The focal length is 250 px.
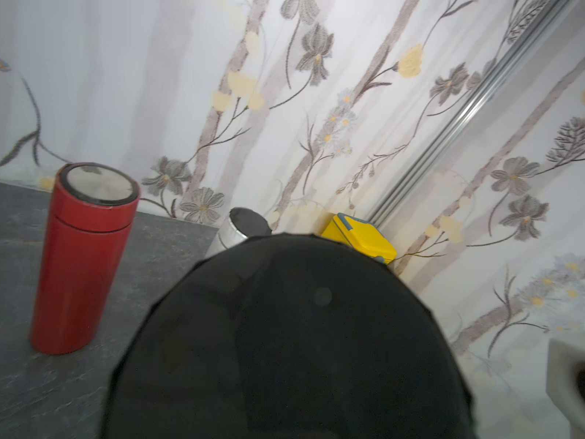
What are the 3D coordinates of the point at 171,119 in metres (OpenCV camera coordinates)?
(-0.240, -0.186, 0.484)

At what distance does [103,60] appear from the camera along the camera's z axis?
394 mm

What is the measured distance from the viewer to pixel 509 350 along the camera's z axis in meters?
0.597

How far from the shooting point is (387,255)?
785mm

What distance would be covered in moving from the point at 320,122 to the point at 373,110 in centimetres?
15.8

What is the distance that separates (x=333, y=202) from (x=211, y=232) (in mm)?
401

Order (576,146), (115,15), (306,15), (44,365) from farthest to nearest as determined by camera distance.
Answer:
(576,146) > (306,15) > (115,15) > (44,365)

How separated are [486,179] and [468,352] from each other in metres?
0.451

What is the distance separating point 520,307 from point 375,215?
459 millimetres

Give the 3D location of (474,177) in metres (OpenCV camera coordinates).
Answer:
(0.536, -0.115, 0.718)

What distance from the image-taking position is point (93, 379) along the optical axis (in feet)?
0.961

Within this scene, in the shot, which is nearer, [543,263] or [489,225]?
[543,263]

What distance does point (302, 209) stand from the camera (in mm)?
770

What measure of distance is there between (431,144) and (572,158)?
0.327 metres

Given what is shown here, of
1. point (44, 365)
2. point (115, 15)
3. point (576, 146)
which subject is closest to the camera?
point (44, 365)

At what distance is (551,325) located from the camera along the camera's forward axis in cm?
55.1

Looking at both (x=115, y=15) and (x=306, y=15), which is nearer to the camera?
(x=115, y=15)

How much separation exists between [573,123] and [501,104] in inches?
6.62

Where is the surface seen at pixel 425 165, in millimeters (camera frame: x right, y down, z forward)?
(448, -169, 822)

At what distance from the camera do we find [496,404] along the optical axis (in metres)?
0.599

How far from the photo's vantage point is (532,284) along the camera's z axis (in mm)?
587

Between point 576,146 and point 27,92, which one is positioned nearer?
point 27,92

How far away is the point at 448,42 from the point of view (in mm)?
620
